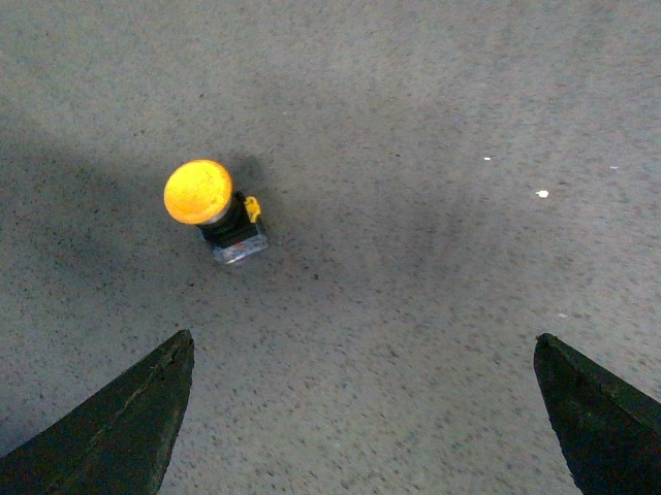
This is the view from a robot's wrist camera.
Answer this for the image: the spot at 429,52 closer to the camera than the spot at 465,448? Yes or no?

No.

Estimate how far from the lens the spot at 138,59 is. In mm, please.

366 millimeters.

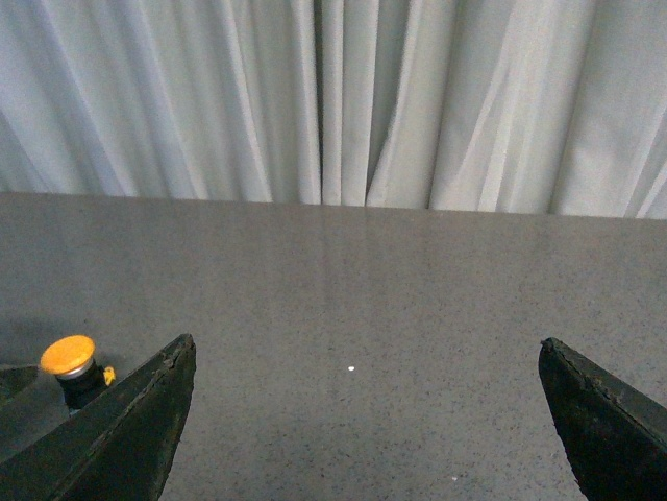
Answer this for the image: the spot at 462,169 closer to the camera than the spot at 161,401? Yes or no?

No.

Estimate how far from the lens the spot at 223,373 is. In mm, please.

400 millimeters.

